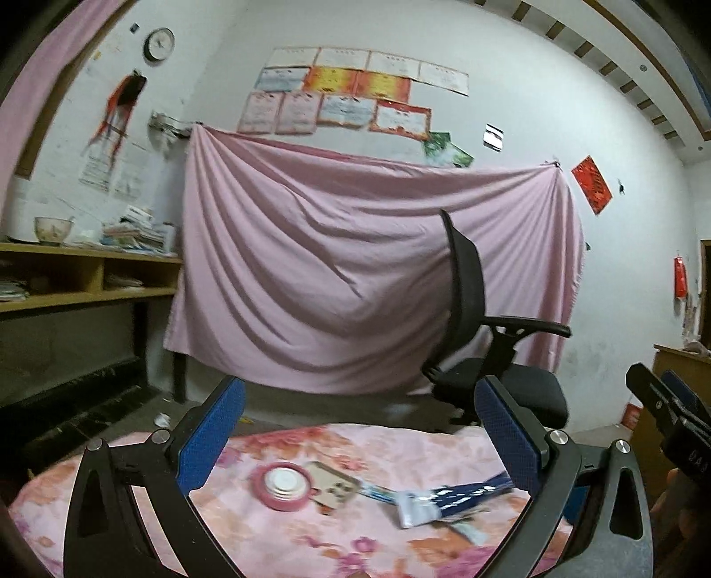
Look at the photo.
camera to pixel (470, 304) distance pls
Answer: 75.8 centimeters
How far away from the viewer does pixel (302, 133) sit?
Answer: 109.7 centimeters
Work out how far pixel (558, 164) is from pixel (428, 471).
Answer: 163.7 centimeters
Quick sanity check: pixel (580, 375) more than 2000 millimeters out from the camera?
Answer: no
